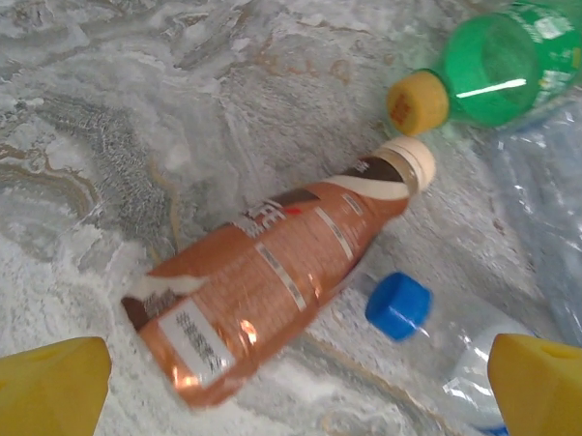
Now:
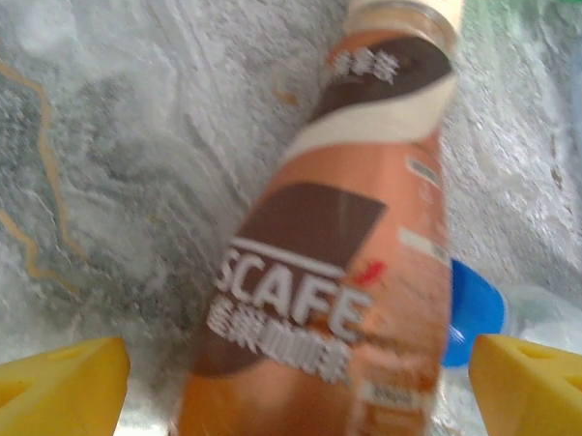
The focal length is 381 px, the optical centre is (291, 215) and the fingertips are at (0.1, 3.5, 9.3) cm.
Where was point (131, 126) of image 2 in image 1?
[215, 203]
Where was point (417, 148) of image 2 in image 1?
[355, 194]
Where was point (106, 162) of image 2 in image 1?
[202, 223]
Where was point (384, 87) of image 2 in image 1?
[358, 173]
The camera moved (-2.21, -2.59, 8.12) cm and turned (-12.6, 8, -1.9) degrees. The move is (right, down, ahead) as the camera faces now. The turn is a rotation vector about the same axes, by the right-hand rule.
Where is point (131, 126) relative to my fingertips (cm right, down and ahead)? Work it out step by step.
Match in image 1: (215, 203)
Lens distortion: small
Without the rotation = (215, 203) rotated by (12.6, -8, 1.9) degrees = (156, 111)
Parallax in x = 156 − 131 = 25 px
Pixels from centre = 156 − 291 = -135 px
Depth = (focal length × move right − pixels from centre × move ahead) ÷ parallax = (381 × (-2.21) − (-135) × 8.12) ÷ 25 = (-842.01 − (-1096.2)) ÷ 25 = 254.19 ÷ 25 = 10.2 cm
Right of the camera = (x − centre x) × depth ÷ focal length = (131 − 291) × 10.2 ÷ 381 = -4.3 cm
Down from the camera = (y − centre y) × depth ÷ focal length = (126 − 215) × 10.2 ÷ 381 = -2.4 cm
Offset = (right, down, depth) − fingertips = (-4.3, -2.4, 10.2) − (0.1, 3.5, 9.3) = (-4.4, -5.9, 0.9) cm
Between the fingers? no
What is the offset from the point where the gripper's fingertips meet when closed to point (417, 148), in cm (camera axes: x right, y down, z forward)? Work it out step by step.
Match in image 1: (355, 194)
Lens distortion: small
Without the rotation = (355, 194) rotated by (12.6, -8, 1.9) degrees = (304, 110)
Parallax in x = 304 − 417 = -113 px
Pixels from centre = 304 − 291 = 13 px
Depth = (focal length × move right − pixels from centre × move ahead) ÷ parallax = (381 × (-2.21) − 13 × 8.12) ÷ (-113) = (-842.01 − 105.56) ÷ (-113) = -947.57 ÷ (-113) = 8.4 cm
Right of the camera = (x − centre x) × depth ÷ focal length = (417 − 291) × 8.4 ÷ 381 = 2.8 cm
Down from the camera = (y − centre y) × depth ÷ focal length = (148 − 215) × 8.4 ÷ 381 = -1.5 cm
Offset = (right, down, depth) − fingertips = (2.8, -1.5, 8.4) − (0.1, 3.5, 9.3) = (2.7, -5.0, -0.9) cm
Between the fingers? no
